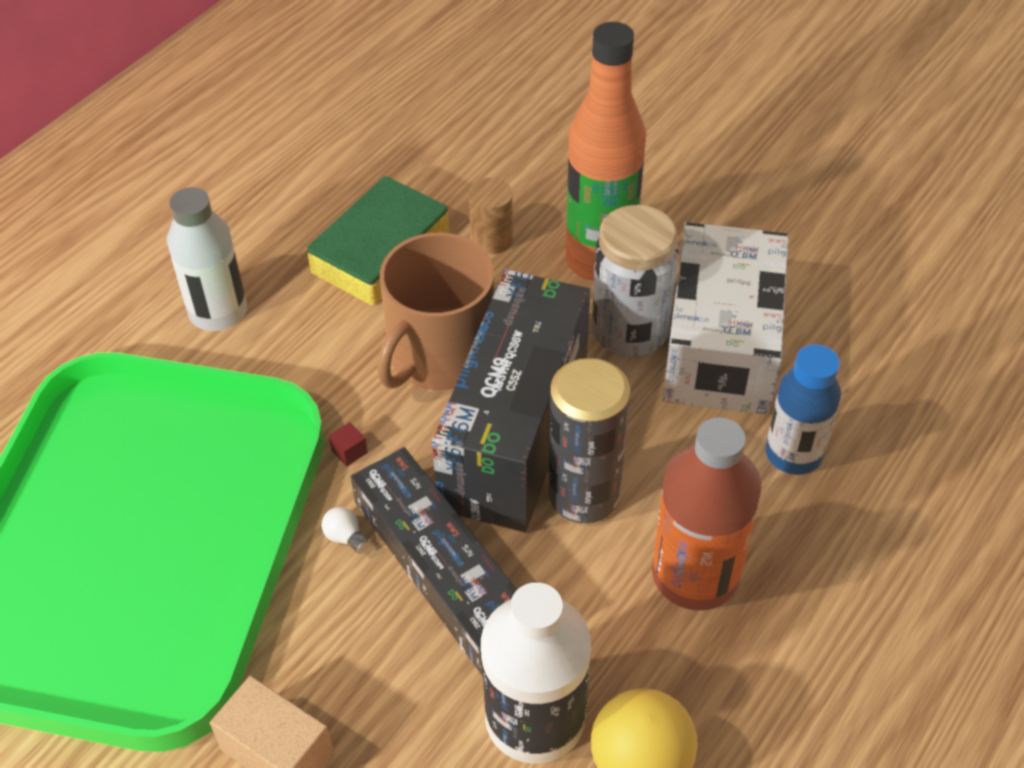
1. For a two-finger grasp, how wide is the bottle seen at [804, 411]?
Somewhere near 4.3 centimeters.
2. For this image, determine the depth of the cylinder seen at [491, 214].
Roughly 114.7 centimeters from the viewpoint.
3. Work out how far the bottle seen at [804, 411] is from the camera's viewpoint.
98.0 centimeters from the camera.
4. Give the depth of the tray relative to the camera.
Its depth is about 100.3 centimeters.
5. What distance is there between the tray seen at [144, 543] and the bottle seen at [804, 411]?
Somewhere around 48.4 centimeters.
